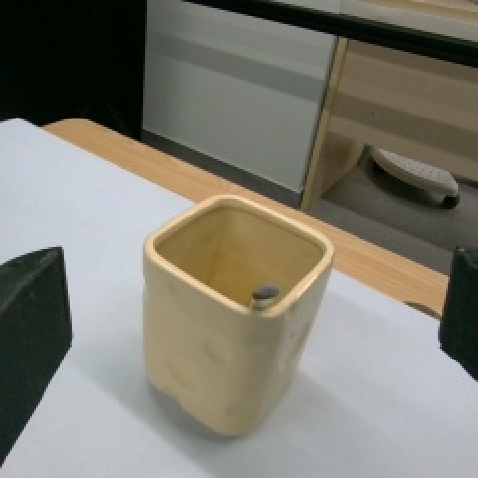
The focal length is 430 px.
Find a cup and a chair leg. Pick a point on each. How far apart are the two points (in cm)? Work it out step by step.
Cup: at (236, 319), depth ≈ 19.1 cm
Chair leg: at (413, 174), depth ≈ 173.8 cm
Difference across the image ≈ 83.1 cm
Depth difference = 173.8 − 19.1 = 154.7 cm
Straight-line distance = √(difference across the image² + depth difference²) = √(83.1² + 154.7²) = 175.6 cm
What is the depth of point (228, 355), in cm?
20.4
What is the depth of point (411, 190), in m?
1.898
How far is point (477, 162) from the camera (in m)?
1.238
